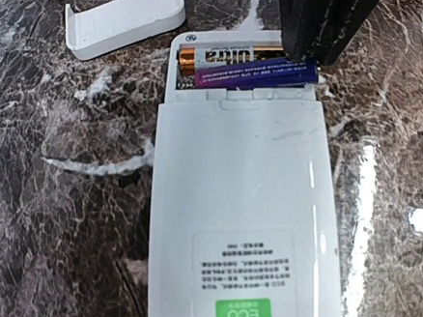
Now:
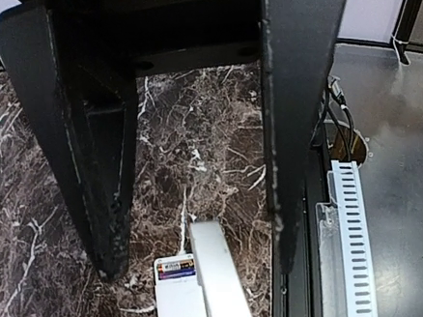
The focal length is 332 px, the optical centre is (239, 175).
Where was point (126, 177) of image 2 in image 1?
moved
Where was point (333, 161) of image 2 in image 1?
out of view
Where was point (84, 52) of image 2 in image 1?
moved
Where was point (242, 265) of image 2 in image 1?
[416, 78]
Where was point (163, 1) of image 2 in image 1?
moved
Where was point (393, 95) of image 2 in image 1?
out of view
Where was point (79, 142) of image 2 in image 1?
moved
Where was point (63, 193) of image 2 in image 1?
moved
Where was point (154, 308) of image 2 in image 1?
[142, 165]
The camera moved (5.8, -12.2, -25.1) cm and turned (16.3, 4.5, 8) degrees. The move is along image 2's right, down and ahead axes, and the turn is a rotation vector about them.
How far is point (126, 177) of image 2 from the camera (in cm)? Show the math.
In image 1: it moved, so can't triangulate
Depth by eye ≈ 10.7 cm
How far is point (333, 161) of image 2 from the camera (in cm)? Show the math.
In image 1: out of view, so can't triangulate
Depth by eye ≈ 47.5 cm
